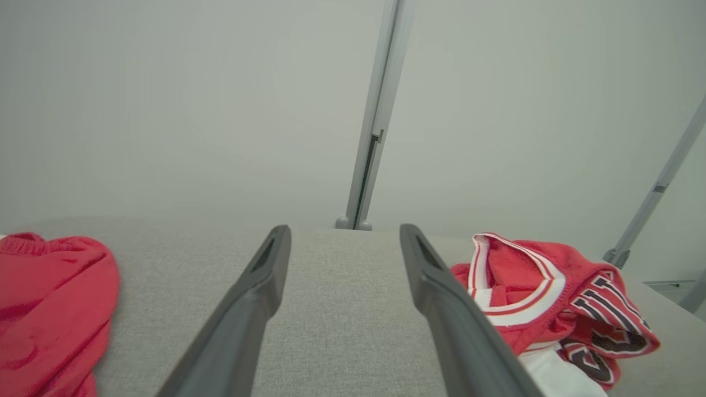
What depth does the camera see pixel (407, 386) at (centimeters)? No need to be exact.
The depth is 21 centimeters.
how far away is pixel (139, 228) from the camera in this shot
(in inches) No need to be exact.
Pixel (139, 228) sits about 15 inches away.
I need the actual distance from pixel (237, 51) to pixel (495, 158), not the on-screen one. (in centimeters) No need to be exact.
My estimate is 70 centimeters.
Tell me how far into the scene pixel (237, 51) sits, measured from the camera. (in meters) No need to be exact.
Roughly 0.59 meters from the viewpoint.
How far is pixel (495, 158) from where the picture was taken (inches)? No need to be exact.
About 30 inches from the camera.
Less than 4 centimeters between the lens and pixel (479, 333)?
nope
